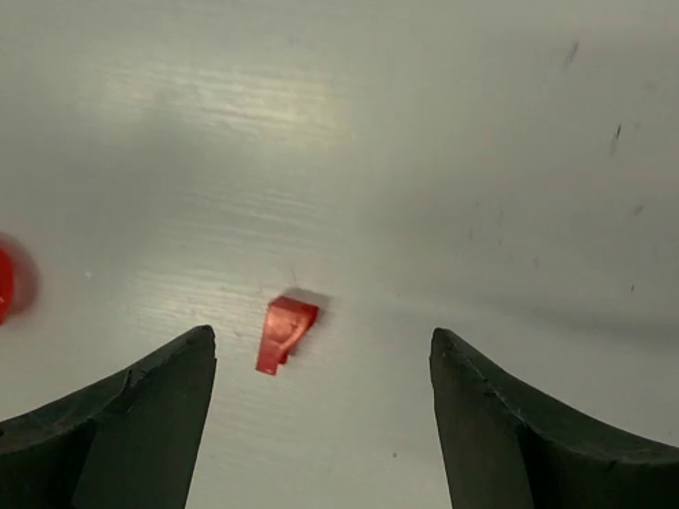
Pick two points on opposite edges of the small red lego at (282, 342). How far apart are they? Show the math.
Physical size ~ 3.4 cm
Endpoints: (272, 374), (296, 300)
Apparent size = sqrt((296 - 272)**2 + (374 - 300)**2) = 78 px
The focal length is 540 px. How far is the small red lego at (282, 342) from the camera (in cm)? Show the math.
Depth = focal length * physical size / apparent size = 540 * 3.4 / 78 = 23.5 cm
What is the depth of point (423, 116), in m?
0.22
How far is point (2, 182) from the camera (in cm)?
26.5
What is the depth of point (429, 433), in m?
0.24
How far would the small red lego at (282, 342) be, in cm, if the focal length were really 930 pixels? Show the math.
Depth = focal length * physical size / apparent size = 930 * 3.4 / 78 = 40.5 cm
